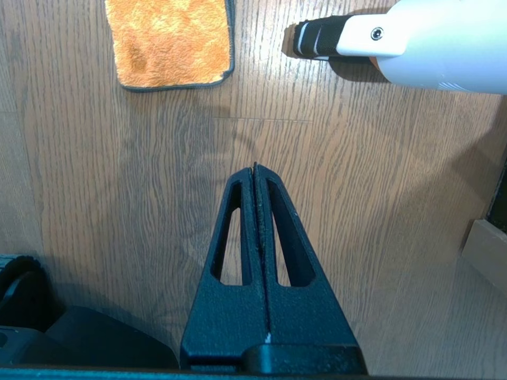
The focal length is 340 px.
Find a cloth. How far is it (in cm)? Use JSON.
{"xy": [171, 41], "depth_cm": 39.2}
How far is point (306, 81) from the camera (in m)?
0.407
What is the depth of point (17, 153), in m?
0.455
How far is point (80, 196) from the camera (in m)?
0.474
